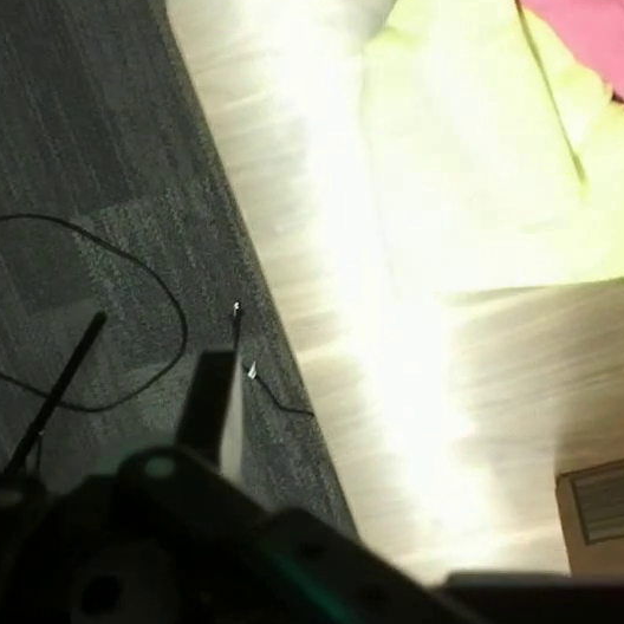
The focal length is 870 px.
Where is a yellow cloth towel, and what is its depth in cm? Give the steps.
Position in the image: (505, 153)
Endpoints: (362, 106), (606, 87)
Apparent size = sqrt((606 - 362)^2 + (106 - 87)^2) = 245 px
Actual size ≈ 14.0 cm
Distance from the camera = focal length * actual size / apparent size = 870 * 14.0 / 245 = 49.7 cm
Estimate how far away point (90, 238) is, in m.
1.375
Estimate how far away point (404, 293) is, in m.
0.544
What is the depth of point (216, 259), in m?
1.345
